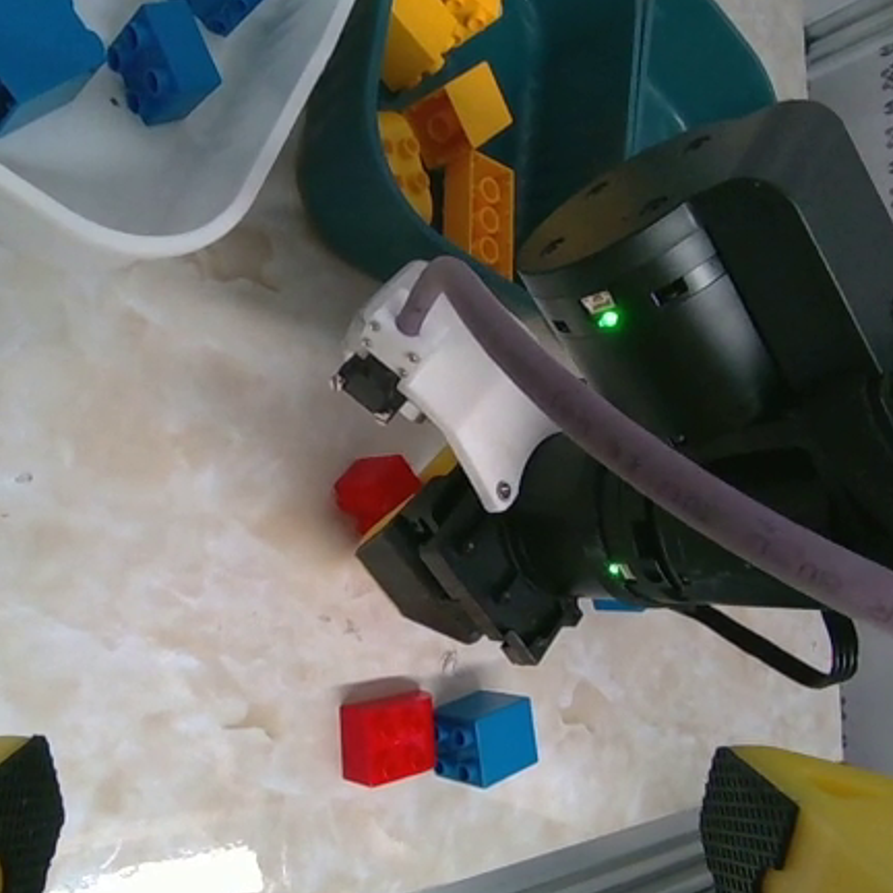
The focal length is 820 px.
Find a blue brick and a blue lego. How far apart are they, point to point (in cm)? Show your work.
Blue brick: at (162, 58), depth ≈ 28.8 cm
Blue lego: at (486, 726), depth ≈ 36.4 cm
Difference across the image ≈ 28.9 cm
Depth difference = 36.4 - 28.8 = 7.6 cm
Straight-line distance = √(difference across the image² + depth difference²) = √(28.9² + 7.6²) = 29.9 cm
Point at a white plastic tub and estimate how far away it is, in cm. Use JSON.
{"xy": [91, 189], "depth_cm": 29.8}
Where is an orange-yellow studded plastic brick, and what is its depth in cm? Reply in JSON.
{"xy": [478, 182], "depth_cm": 41.1}
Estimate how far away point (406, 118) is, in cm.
39.6
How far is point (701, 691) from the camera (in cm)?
54.0
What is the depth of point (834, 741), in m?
0.67
